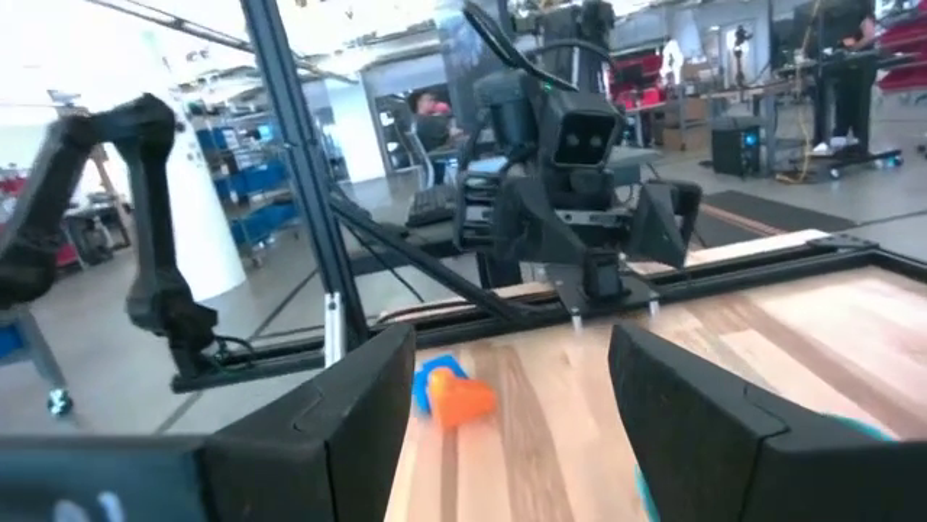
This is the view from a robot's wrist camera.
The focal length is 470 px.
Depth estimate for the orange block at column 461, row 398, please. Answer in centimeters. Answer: 49.4 centimeters.
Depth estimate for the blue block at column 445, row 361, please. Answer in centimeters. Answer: 55.4 centimeters.
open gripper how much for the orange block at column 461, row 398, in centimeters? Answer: 6.0 centimeters.
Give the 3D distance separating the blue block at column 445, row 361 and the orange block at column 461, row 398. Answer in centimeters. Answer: 6.8 centimeters.
